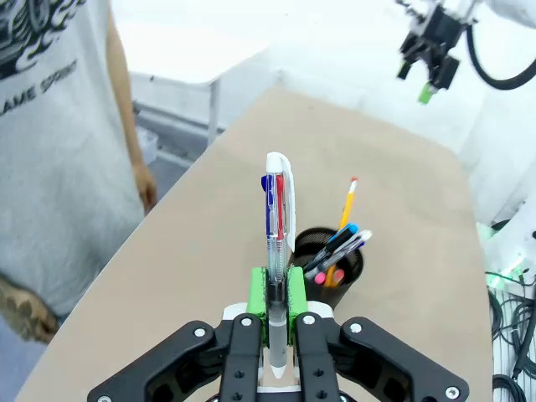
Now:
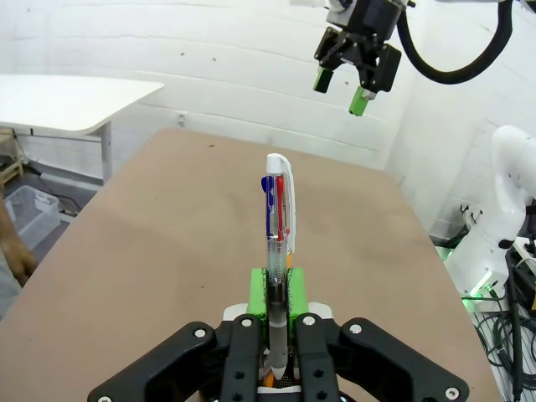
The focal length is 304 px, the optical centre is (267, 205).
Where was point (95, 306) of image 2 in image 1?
[219, 212]
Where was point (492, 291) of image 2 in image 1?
[520, 276]
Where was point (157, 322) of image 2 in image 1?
[261, 227]
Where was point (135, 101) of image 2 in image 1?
[243, 61]
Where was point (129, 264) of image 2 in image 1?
[244, 188]
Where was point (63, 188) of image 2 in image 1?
[162, 127]
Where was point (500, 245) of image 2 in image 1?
[533, 236]
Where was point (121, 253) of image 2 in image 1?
[239, 180]
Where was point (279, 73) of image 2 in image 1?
[374, 44]
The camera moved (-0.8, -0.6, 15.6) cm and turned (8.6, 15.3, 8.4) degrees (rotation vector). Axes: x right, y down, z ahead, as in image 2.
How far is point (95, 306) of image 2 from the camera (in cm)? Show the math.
Match in image 1: (219, 212)
Lens distortion: too large to triangulate
Estimated depth ≈ 27.0 cm
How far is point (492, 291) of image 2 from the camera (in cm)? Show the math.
Match in image 1: (520, 276)
Lens distortion: too large to triangulate
Estimated depth ≈ 55.5 cm
